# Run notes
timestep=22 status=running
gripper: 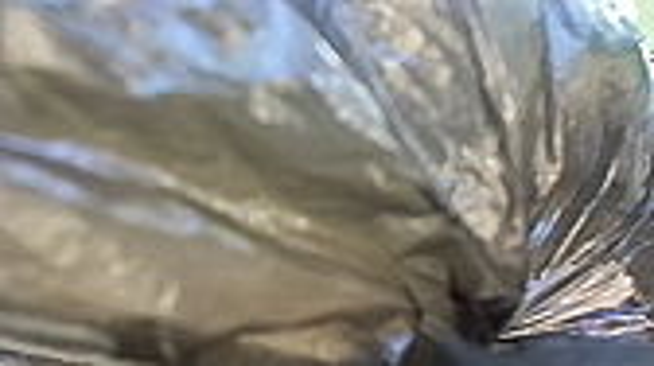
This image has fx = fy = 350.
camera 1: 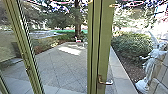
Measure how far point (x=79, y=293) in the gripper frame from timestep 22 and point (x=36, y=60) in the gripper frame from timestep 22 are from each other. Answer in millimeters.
59
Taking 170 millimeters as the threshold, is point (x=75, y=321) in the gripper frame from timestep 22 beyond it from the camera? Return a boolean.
False
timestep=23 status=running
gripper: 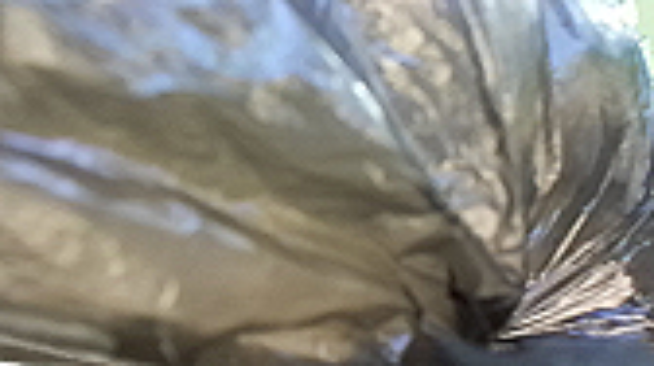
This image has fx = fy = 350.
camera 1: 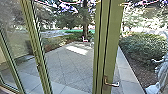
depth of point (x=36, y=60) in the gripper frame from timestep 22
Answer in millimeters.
84
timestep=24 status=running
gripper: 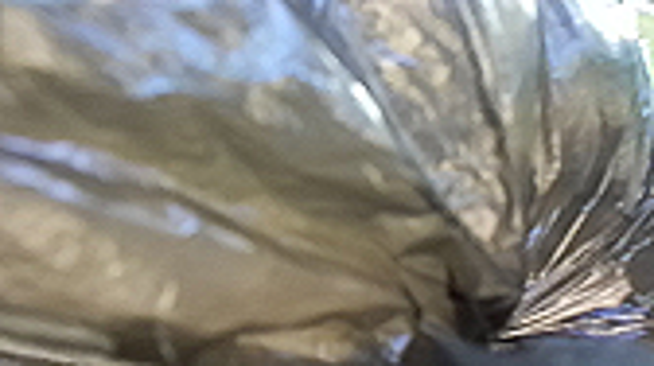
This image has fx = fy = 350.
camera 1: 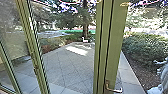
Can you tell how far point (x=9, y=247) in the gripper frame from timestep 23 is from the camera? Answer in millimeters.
86
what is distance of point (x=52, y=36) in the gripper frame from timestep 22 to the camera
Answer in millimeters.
85
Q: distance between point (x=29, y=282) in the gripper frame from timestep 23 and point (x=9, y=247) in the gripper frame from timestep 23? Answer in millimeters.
10
